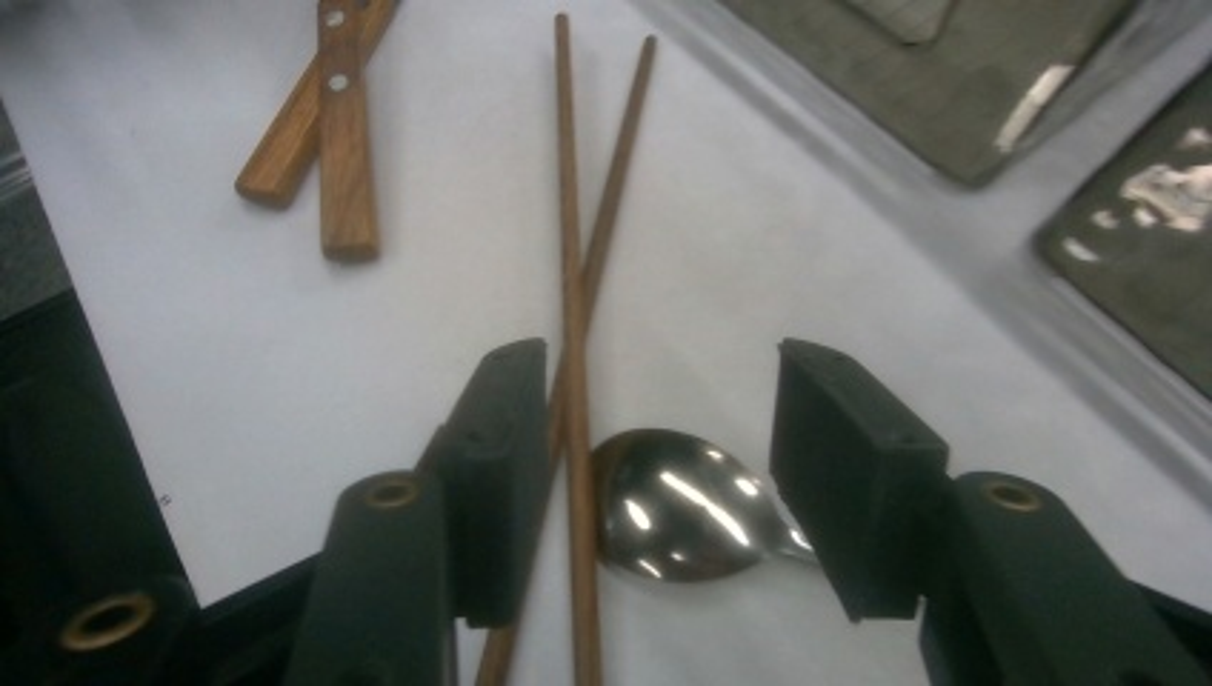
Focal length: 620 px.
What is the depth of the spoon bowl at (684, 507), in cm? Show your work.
Real span: about 3.5 cm
Edges: (699, 438), (706, 578)
Span in pixels = sqrt((706 - 699)^2 + (578 - 438)^2) = 140 px
Distance from the camera = focal length * real span / span in pixels = 620 * 3.5 / 140 = 15.5 cm
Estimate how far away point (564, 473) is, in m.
0.16
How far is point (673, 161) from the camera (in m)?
0.21
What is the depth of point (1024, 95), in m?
0.16
